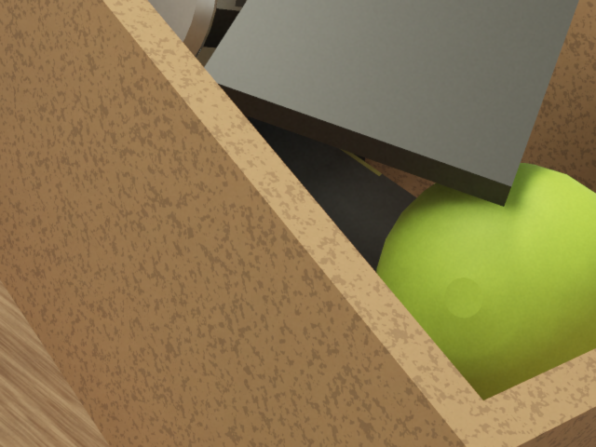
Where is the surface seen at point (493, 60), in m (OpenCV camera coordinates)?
(0.060, -0.050, 0.400)

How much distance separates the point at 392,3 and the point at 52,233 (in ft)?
0.420

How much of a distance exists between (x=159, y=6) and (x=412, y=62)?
8.9 cm

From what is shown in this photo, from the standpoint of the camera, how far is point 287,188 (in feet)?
1.001

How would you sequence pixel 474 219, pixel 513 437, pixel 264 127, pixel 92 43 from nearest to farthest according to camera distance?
pixel 513 437, pixel 92 43, pixel 474 219, pixel 264 127

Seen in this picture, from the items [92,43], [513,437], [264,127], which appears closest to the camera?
[513,437]

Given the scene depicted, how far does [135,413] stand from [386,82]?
121mm

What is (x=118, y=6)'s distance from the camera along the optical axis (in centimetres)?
33.3

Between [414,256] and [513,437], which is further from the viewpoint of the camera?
[414,256]

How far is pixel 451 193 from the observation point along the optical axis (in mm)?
385

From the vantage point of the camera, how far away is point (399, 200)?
47.1cm

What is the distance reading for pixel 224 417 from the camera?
334mm

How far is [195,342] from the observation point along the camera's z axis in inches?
13.25

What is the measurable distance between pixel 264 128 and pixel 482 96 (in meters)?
0.108

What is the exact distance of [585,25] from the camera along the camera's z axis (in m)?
0.452

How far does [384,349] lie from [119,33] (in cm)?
11.0

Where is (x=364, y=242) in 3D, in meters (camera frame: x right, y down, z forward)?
(0.023, 0.007, 0.449)

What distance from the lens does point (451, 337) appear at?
1.224ft

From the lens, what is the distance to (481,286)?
0.368 metres

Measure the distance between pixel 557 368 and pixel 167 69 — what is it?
11.8 cm

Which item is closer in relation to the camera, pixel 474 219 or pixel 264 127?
pixel 474 219

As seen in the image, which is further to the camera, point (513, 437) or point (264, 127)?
point (264, 127)

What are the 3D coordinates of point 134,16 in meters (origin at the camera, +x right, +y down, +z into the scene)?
(-0.041, -0.052, 0.332)
